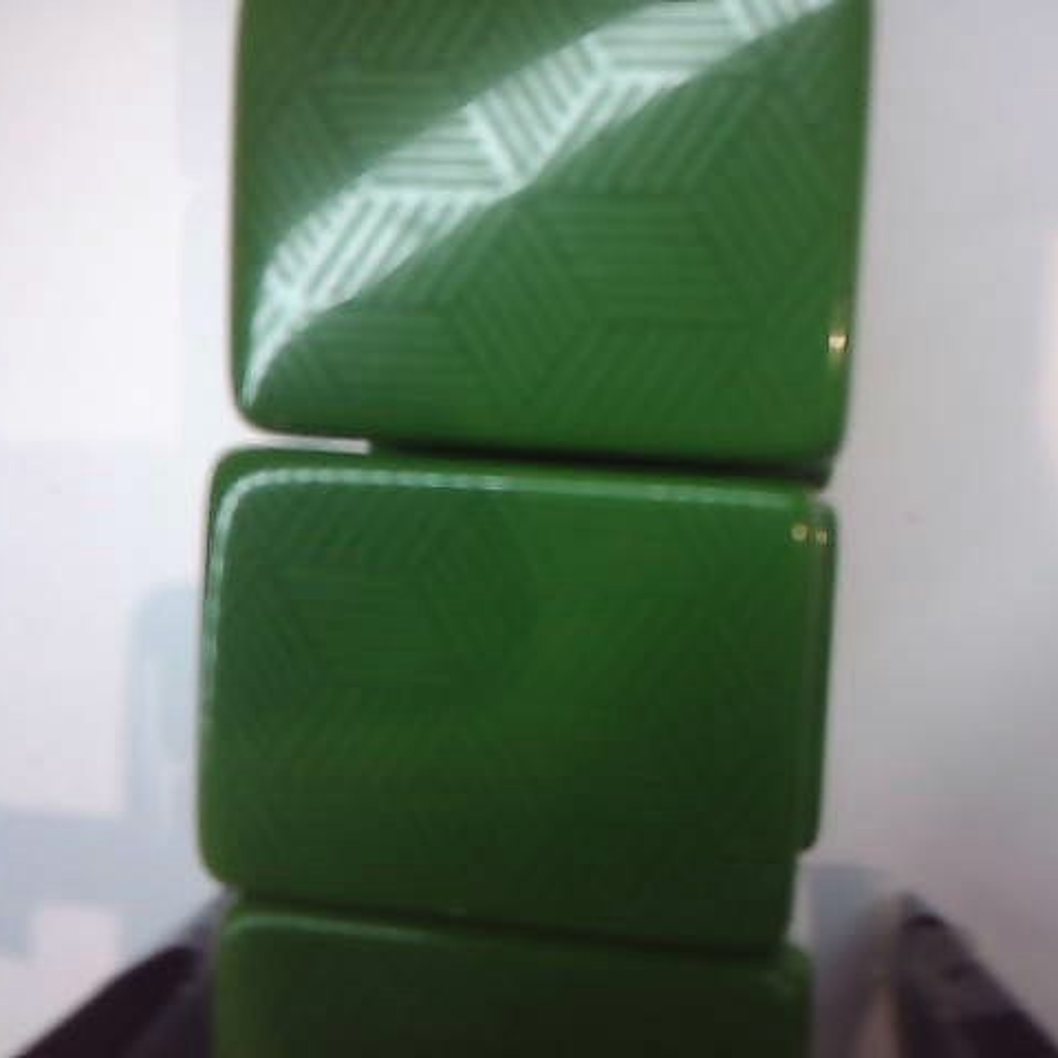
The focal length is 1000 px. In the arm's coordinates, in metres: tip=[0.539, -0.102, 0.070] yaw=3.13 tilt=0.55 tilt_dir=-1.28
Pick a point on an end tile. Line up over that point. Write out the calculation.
End tile: pixel (514, 999)
Spot straight below the gripper: (564, 932)
Offset right in the image ≈ 0.003 m
Offset up in the image ≈ 0.005 m (measured parallel to the ground, though from here the point appears below the landing spot)
Image right, in the arm's axes = (cos(yaw), sin(yaw)) = (cos(3.13), sin(3.13)) = (-1.000, 0.012)
Image up, in the arm's axes = (-sin(yaw), cos(yaw)) = (-0.012, -1.000)
Move = offset right · image right + offset up · image up = 0.003 · (-1.000, 0.012) + 0.005 · (-0.012, -1.000) = (-0.003, -0.005) m
Target = tip + move = (0.539, -0.102) + (-0.003, -0.005) = (0.536, -0.107) m
Length of the move = √((-0.003)² + (-0.005)²) = 0.006 m
Lined up already (within 0.02 m)? 0.006 < 0.02, so yes
